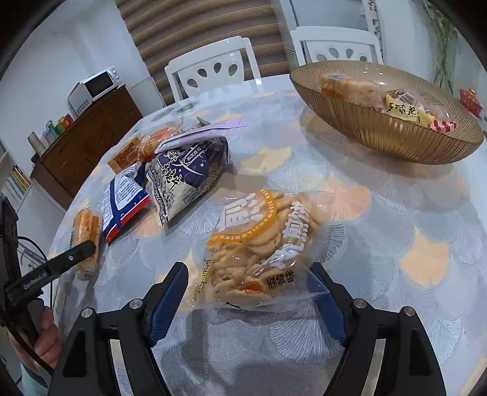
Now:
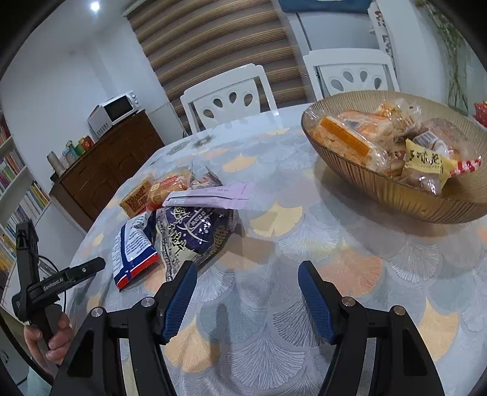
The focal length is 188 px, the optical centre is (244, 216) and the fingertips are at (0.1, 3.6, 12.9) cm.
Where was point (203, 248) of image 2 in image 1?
[199, 181]
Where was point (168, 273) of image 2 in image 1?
[161, 211]
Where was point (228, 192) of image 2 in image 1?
[225, 124]
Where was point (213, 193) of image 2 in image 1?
[210, 127]
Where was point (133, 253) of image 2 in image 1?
[123, 201]
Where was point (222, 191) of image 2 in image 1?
[219, 124]
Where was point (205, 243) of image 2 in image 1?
[201, 176]
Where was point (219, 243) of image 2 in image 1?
[212, 181]
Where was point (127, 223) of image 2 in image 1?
[117, 176]
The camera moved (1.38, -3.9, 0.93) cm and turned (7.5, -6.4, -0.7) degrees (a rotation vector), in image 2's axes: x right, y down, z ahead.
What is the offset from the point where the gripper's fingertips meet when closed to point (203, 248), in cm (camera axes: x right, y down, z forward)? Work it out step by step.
Match in image 1: (199, 181)
Lens distortion: small
Corrected for the turn = (199, 181) rotated by (-7.5, 6.4, 0.7) degrees = (222, 206)
Shift in y = 206 - 248 = -42 px
Pixels from centre = 206 - 216 = -10 px
Depth = (focal length · move down - pixels from centre · move ahead) / shift = (188 · (-3.9) - (-10) · 0.93) / (-42) = (-733.2 - (-9.3)) / (-42) = -723.9 / (-42) = 17.2 cm
Right of the camera = (x - centre x) · depth / focal length = (203 - 244) · 17.2 / 188 = -3.8 cm
Down from the camera = (y - centre y) · depth / focal length = (248 - 216) · 17.2 / 188 = 2.9 cm
Offset = (right, down, depth) - fingertips = (-3.8, 2.9, 17.2) - (0.1, 3.6, 12.9) = (-3.9, -0.7, 4.3) cm
Between the fingers? no
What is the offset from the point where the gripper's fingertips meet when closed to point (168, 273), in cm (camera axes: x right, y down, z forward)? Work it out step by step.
Match in image 1: (161, 211)
Lens distortion: too large to triangulate
Depth by eye ≈ 17.1 cm
Right of the camera ≈ -7.6 cm
Down from the camera ≈ 5.7 cm
Offset = (right, down, depth) - fingertips = (-7.6, 5.7, 17.1) - (0.1, 3.6, 12.9) = (-7.7, 2.1, 4.2) cm
Between the fingers? no
